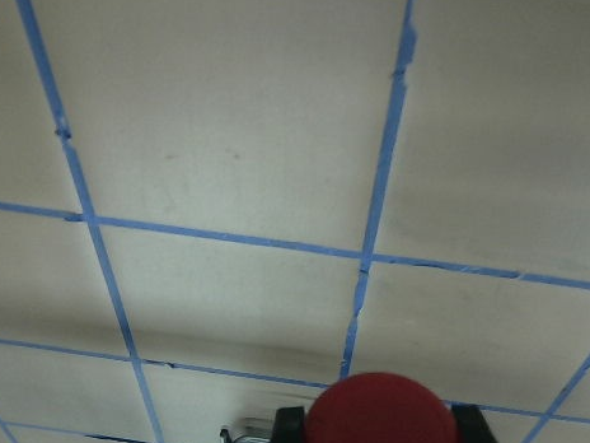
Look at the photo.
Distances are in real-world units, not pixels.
- Say how far the spot at pixel 338,427 is from the spot at pixel 430,196.
- 12.6 inches
- Say how far the spot at pixel 143,61 is from the spot at pixel 181,281.
- 9.3 inches
- Say how far the spot at pixel 379,7 is from the spot at pixel 382,308.
- 11.6 inches
- depth from camera for the spot at pixel 382,308
- 21.6 inches
- Compare the spot at pixel 379,7 with the spot at pixel 143,61: which one is closer to the camera?
- The spot at pixel 379,7
- How much deeper does the spot at pixel 505,421 sit in the image than the spot at pixel 181,281?
- 4.1 inches
- How far into the scene is the spot at pixel 338,427, counting from the camera?
- 5.5 inches
- Estimate depth: the spot at pixel 430,196.
- 17.3 inches
